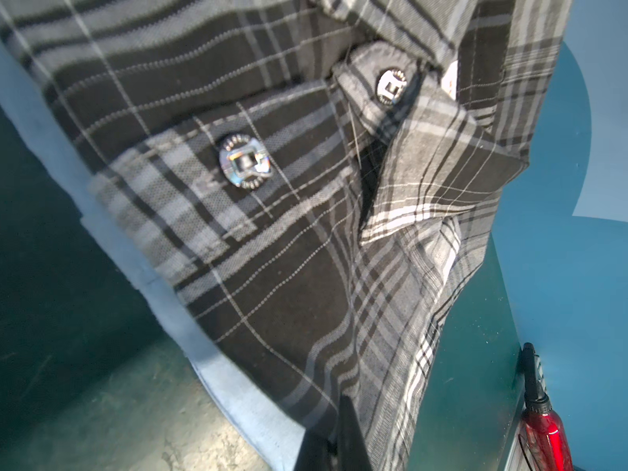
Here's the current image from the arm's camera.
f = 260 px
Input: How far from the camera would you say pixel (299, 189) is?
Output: 9cm
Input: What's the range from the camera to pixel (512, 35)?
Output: 15cm
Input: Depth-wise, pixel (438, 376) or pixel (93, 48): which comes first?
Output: pixel (93, 48)
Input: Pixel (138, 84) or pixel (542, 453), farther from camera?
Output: pixel (542, 453)
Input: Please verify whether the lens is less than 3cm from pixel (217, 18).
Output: nope
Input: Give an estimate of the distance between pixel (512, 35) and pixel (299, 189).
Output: 17cm
